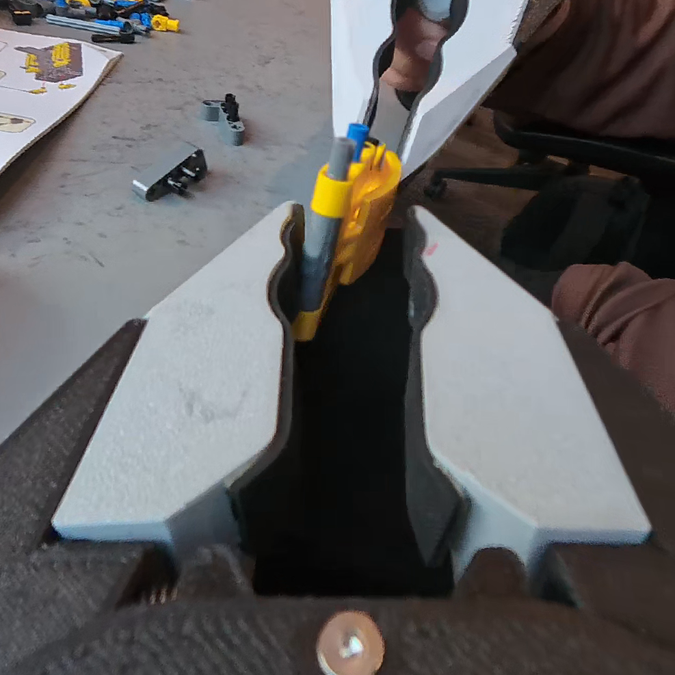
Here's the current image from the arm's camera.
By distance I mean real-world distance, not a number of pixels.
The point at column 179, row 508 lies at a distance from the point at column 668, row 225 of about 0.45 m.
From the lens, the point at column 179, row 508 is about 0.07 m away.
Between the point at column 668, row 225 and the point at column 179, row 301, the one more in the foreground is the point at column 179, row 301.
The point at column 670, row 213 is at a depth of 0.40 m.
